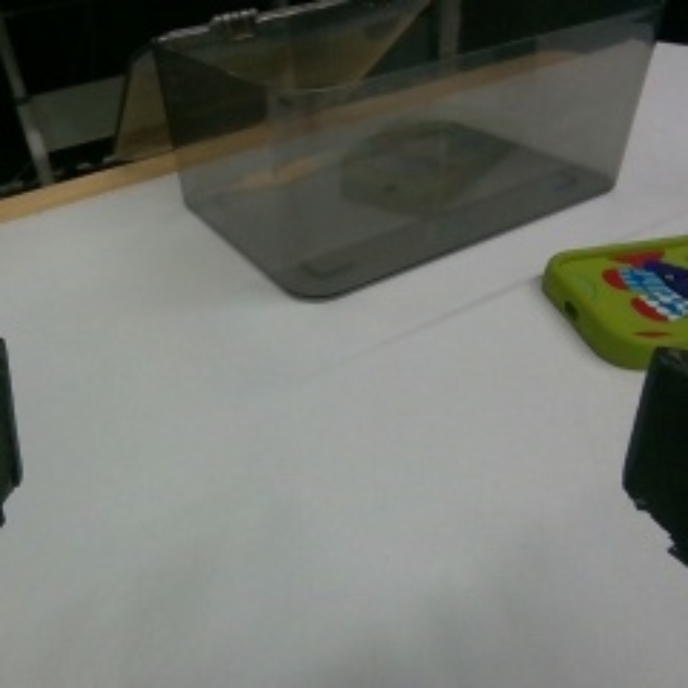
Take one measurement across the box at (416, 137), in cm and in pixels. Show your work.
Actual size ~ 25.4 cm
Endpoints: (178, 167), (633, 111)
Apparent size = sqrt((633 - 178)**2 + (167 - 111)**2) = 458 px
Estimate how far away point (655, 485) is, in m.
0.084
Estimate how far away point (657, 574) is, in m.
0.174
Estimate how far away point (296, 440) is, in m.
0.230
